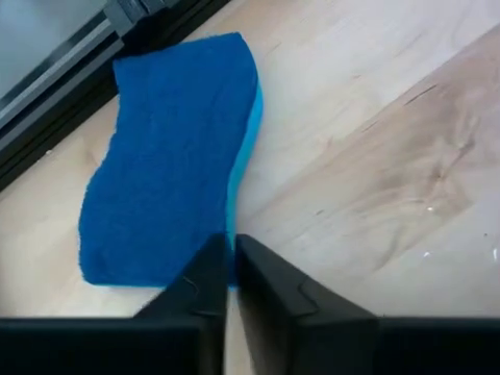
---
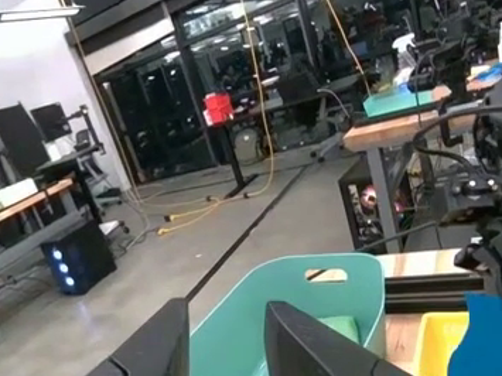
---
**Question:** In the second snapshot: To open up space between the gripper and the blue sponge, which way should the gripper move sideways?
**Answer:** Left

